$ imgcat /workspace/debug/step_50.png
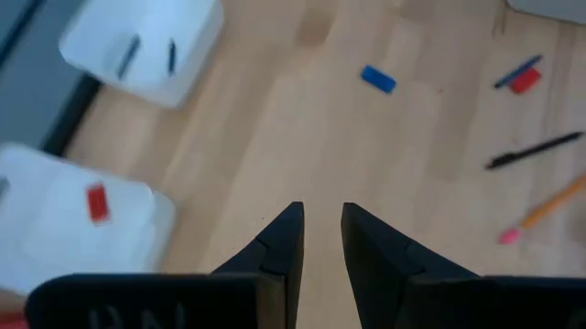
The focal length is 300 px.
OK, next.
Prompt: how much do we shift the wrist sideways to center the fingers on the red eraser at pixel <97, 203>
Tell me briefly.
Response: Should be 27.1cm to the left.

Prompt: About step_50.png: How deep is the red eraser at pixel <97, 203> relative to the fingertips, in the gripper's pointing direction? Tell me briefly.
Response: About 24.9cm, forward only.

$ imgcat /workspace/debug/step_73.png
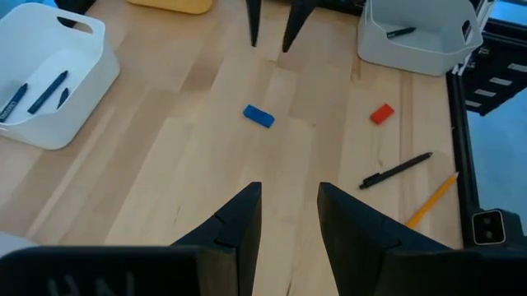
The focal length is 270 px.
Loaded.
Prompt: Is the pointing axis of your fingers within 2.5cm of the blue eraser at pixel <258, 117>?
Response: No.

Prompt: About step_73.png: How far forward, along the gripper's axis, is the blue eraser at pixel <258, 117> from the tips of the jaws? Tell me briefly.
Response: The blue eraser at pixel <258, 117> is 32.9cm ahead.

